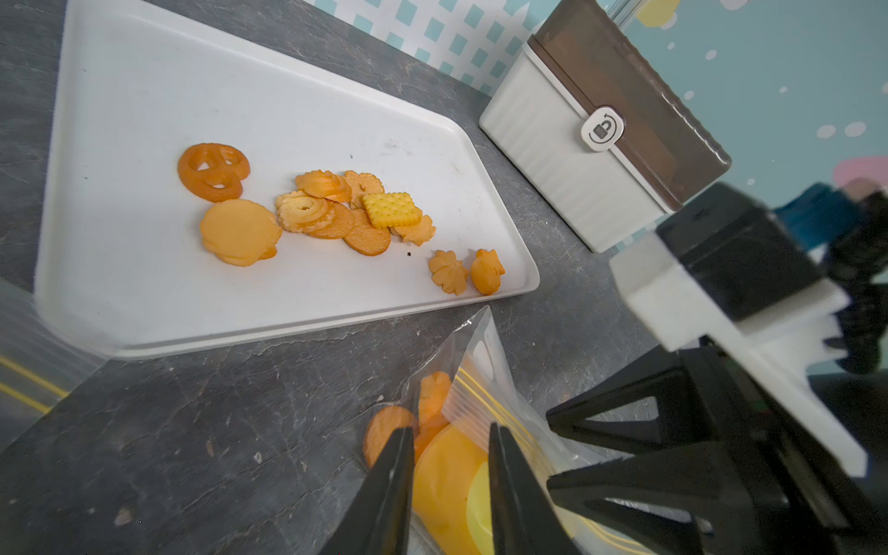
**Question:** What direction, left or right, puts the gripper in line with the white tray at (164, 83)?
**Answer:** left

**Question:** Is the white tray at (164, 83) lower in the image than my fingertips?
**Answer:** no

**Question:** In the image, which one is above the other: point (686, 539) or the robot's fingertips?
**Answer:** the robot's fingertips

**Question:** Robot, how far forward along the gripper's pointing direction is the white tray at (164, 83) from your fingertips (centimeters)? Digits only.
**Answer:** 19.3

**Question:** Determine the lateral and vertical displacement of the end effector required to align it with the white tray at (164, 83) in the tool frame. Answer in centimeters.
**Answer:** left by 20.3 and up by 9.9

